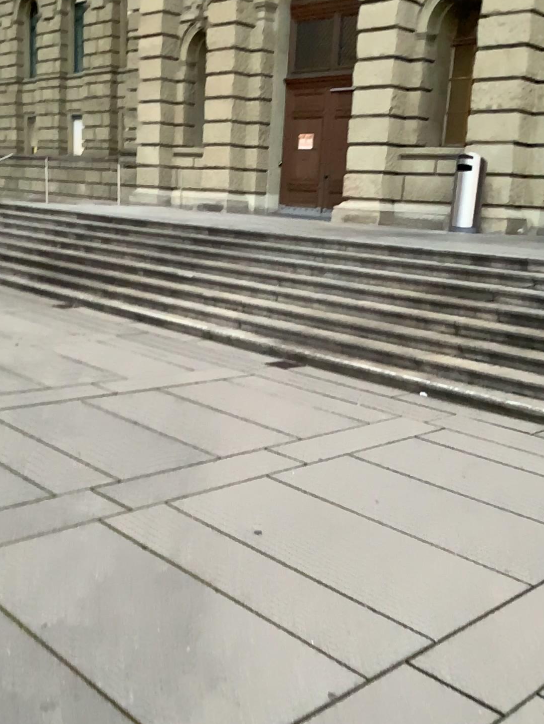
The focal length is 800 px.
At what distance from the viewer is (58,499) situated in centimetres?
410

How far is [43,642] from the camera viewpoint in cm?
277

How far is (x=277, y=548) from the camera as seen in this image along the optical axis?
3720mm

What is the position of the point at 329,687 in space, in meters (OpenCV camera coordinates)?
(0.19, 1.10, 2.65)

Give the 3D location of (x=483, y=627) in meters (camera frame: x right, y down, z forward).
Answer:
(0.83, 1.05, 3.12)

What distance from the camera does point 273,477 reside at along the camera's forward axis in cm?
473

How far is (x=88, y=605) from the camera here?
305cm

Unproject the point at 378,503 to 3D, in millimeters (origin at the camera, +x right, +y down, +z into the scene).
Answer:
(590, 790, 4408)

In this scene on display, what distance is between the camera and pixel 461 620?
3165mm

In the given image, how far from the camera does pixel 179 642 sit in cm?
284

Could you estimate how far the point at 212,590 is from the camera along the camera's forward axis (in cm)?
326

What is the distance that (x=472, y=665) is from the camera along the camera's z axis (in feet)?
9.32
